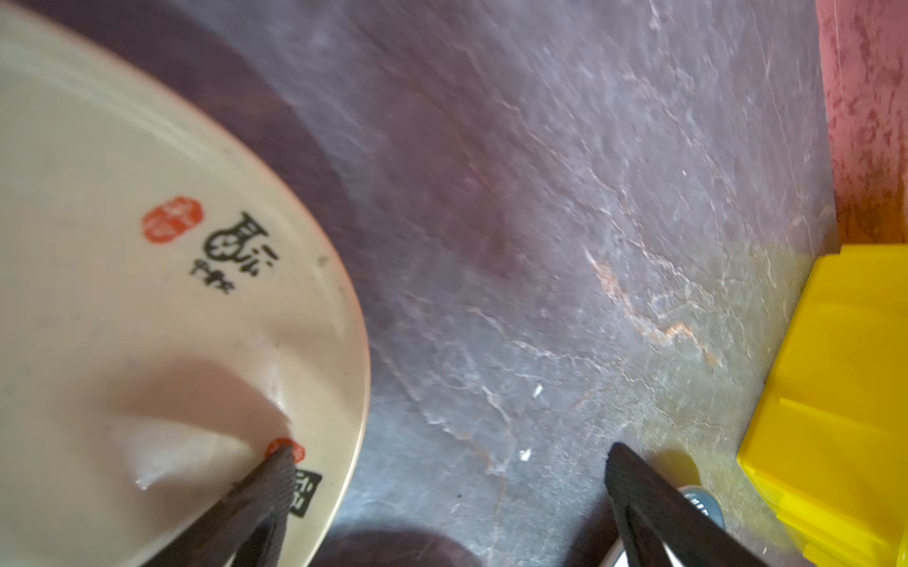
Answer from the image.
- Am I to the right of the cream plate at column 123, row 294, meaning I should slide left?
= Yes
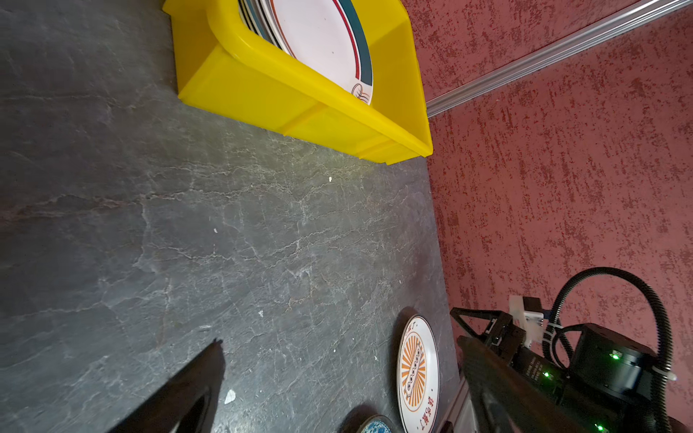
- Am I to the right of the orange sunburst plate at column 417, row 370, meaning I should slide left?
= No
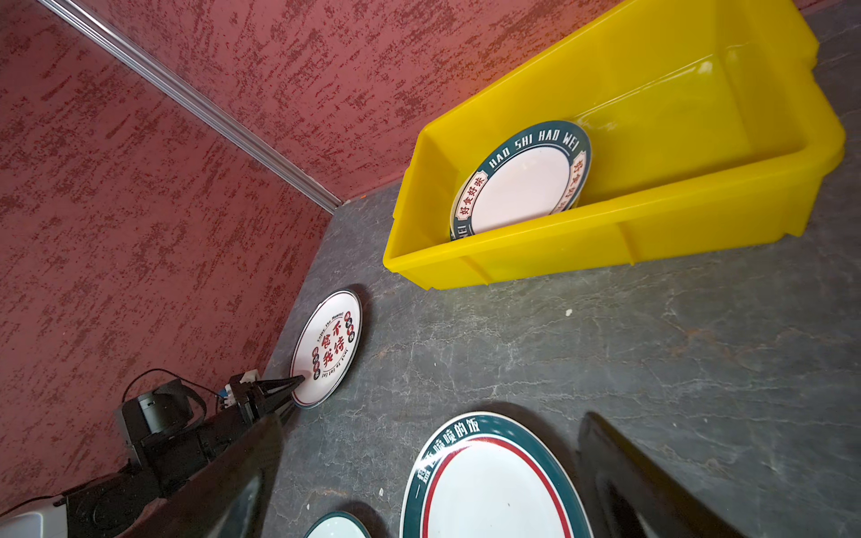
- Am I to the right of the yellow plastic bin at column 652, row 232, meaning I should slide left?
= No
